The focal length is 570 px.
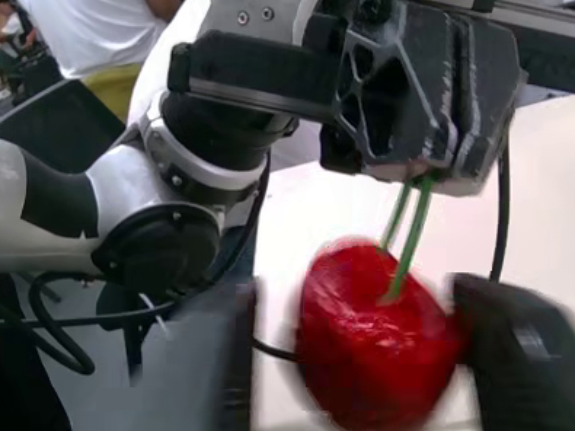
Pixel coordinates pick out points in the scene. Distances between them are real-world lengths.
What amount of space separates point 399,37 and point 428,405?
0.063m

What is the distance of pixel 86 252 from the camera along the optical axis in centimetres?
29.0

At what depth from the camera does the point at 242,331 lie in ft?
0.253

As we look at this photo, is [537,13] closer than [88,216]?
Yes

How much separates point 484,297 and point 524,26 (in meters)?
0.085

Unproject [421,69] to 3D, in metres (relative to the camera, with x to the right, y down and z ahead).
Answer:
(0.023, -0.025, 0.097)

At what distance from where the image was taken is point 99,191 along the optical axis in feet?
0.964

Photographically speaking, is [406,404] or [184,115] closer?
[406,404]

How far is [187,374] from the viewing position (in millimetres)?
66

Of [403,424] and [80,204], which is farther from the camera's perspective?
[80,204]

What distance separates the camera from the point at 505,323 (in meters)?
0.073

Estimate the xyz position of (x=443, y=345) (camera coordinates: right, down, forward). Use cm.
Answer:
(2.3, 1.9, 8.2)

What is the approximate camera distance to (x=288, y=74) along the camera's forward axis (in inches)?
5.46

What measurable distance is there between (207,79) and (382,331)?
86 millimetres

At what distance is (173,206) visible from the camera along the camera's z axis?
291 mm

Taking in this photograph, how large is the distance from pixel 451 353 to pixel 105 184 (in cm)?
24.4

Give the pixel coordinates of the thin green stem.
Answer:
(414, 238)

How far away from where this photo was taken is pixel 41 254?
10.98 inches
